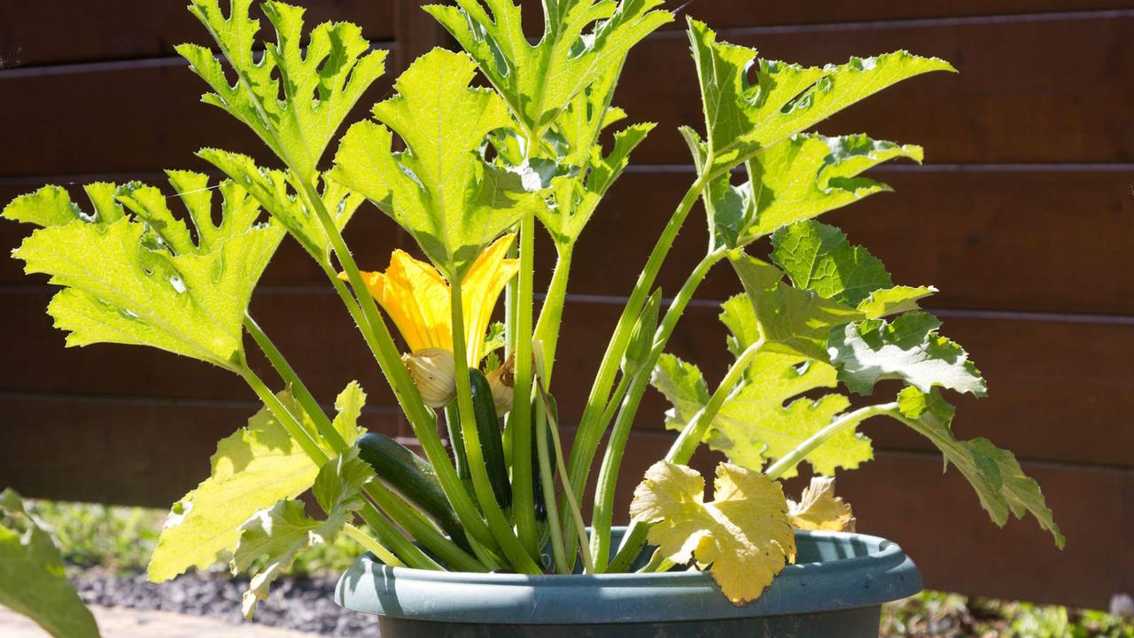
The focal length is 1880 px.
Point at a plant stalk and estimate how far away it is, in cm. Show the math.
Pixel: (620, 346)
Edges: (575, 495), (700, 177)
Size in the image = √((700 − 575)² + (495 − 177)²) = 342 px
Physical size ≈ 28.2 cm
Distance from the camera = focal length × physical size / size in the image = 1880 × 28.2 / 342 = 155.0 cm
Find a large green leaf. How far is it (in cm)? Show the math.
Pixel: (151, 266)
Edges: (21, 245), (255, 282)
Size in the image = √((255 − 21)² + (282 − 245)²) = 237 px
Physical size ≈ 18.4 cm
Distance from the camera = focal length × physical size / size in the image = 1880 × 18.4 / 237 = 146.0 cm
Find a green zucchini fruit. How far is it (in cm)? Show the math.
Pixel: (485, 437)
Edges: (469, 368), (501, 508)
Size in the image = √((501 − 469)² + (508 − 368)²) = 144 px
Physical size ≈ 11.8 cm
Distance from the camera = focal length × physical size / size in the image = 1880 × 11.8 / 144 = 154.1 cm
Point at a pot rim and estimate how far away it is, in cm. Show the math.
Pixel: (631, 593)
Edges: (336, 597), (916, 579)
Size in the image = √((916 − 336)² + (597 − 579)²) = 580 px
Physical size ≈ 42.2 cm
Distance from the camera = focal length × physical size / size in the image = 1880 × 42.2 / 580 = 136.8 cm
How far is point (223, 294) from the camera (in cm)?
145.9
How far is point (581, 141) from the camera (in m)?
1.556
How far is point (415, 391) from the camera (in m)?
1.520
